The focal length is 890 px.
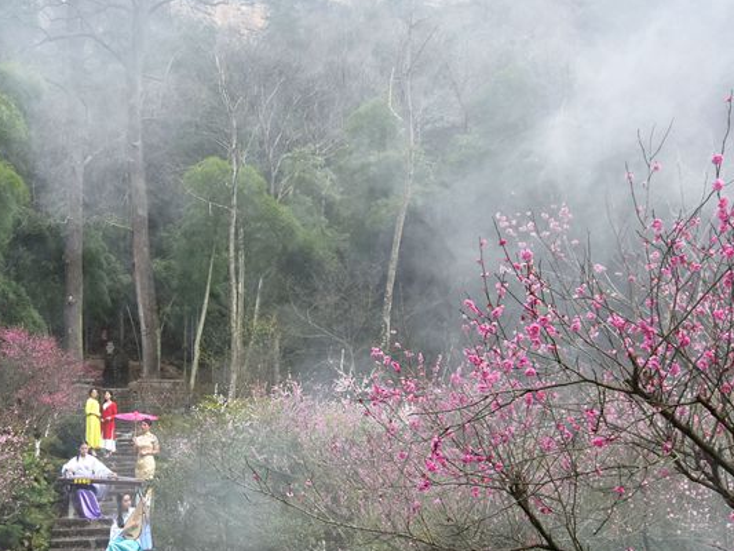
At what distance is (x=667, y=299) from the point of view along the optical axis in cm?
465

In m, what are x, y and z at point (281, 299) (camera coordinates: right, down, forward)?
(-1.90, 0.52, 18.85)

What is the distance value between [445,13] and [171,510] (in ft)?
68.7

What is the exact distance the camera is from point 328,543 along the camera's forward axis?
24.7 ft

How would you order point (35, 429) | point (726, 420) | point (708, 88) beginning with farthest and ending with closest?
point (708, 88) > point (35, 429) > point (726, 420)

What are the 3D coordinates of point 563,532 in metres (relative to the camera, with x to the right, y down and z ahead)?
(1.36, 1.83, 6.59)

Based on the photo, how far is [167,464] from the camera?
31.6 ft

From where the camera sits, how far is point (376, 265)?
1925 cm

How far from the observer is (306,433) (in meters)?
8.71

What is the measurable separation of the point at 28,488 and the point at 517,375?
27.8ft

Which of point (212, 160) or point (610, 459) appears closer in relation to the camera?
point (610, 459)

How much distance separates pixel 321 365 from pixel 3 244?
6789 millimetres

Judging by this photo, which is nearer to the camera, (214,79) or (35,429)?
(35,429)

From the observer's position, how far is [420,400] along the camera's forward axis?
6514 mm

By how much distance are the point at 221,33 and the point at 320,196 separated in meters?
8.74

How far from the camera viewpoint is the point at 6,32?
56.4 ft

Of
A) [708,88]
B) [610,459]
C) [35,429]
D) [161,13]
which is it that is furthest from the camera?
[161,13]

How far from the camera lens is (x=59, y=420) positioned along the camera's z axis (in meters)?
14.7

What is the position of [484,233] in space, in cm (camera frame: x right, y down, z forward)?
(215, -81, 1773)

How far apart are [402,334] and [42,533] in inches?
367

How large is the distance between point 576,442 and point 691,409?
1452 mm

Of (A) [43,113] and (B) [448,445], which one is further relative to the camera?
(A) [43,113]

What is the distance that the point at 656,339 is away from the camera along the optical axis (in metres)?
3.09
